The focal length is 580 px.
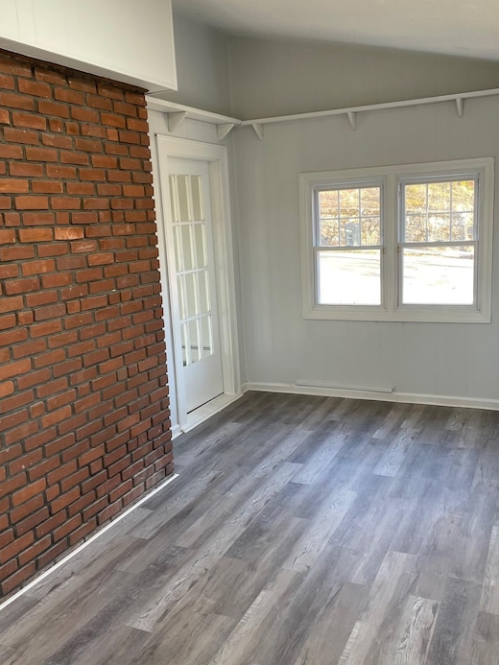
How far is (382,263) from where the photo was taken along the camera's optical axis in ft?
16.0

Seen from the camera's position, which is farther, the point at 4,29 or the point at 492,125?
the point at 492,125

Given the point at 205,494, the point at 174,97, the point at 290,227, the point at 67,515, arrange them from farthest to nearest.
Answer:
the point at 290,227
the point at 174,97
the point at 205,494
the point at 67,515

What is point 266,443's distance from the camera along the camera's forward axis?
4.22 m

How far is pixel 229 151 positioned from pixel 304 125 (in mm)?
704

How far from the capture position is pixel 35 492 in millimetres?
2714

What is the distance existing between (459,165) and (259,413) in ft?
8.28

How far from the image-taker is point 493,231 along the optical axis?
444 cm

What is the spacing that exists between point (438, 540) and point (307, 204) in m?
3.07

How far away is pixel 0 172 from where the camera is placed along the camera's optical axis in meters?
2.48

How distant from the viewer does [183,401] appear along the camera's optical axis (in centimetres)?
454

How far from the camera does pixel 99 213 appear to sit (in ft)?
10.1

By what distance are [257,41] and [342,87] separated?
85 centimetres

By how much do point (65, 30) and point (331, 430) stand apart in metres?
3.14

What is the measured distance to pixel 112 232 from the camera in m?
3.19

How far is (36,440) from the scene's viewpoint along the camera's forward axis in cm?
271

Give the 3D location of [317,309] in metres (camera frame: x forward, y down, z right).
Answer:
(5.20, -0.21, 0.61)

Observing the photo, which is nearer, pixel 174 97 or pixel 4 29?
pixel 4 29

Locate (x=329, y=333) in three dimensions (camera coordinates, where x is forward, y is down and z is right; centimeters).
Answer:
(518, 1, 72)

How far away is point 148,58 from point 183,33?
1.44 meters

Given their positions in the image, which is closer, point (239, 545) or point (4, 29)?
point (4, 29)

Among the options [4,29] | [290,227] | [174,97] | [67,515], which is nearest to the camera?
[4,29]

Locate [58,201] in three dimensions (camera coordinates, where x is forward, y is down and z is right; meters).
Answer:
(2.80, -0.64, -0.93)
